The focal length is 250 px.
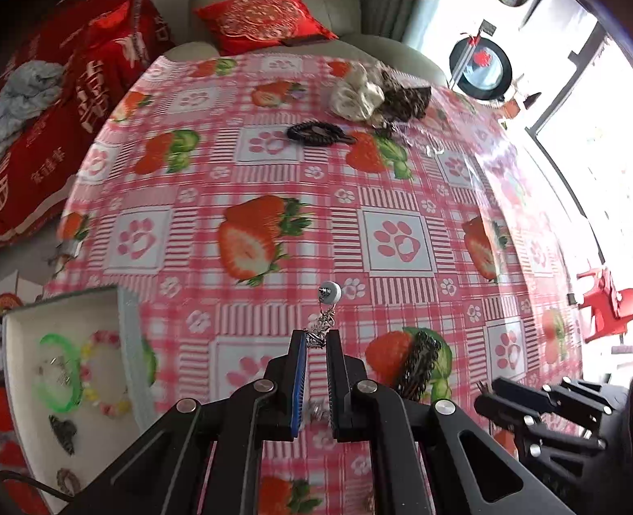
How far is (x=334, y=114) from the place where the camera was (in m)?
0.301

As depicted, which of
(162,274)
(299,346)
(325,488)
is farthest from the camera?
(162,274)

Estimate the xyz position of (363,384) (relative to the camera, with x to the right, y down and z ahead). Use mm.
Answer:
(15, 41, 73)

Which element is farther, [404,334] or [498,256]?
[498,256]

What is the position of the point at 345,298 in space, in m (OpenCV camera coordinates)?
(0.024, 0.033, 0.202)

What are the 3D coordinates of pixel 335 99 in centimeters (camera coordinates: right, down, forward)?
(2.5, -21.0, 28.5)

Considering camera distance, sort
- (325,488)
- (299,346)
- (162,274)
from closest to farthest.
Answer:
1. (299,346)
2. (325,488)
3. (162,274)

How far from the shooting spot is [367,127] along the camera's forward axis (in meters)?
0.299

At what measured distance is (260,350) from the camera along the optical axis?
0.176m

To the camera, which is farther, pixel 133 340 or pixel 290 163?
pixel 290 163

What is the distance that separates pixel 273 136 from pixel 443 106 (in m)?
0.347

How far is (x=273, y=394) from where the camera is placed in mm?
70

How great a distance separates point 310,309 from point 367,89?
0.280 meters

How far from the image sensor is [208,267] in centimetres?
19.7

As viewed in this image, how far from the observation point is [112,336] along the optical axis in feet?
0.495

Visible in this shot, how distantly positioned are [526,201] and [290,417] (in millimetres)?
462

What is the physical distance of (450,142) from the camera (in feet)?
1.048

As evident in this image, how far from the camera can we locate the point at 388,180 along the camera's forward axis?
0.262m

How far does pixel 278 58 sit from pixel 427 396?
567 millimetres

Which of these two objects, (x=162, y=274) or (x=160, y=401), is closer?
(x=160, y=401)

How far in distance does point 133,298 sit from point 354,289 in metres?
0.187

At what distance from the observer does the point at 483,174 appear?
303 millimetres

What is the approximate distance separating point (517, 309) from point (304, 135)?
1.050ft
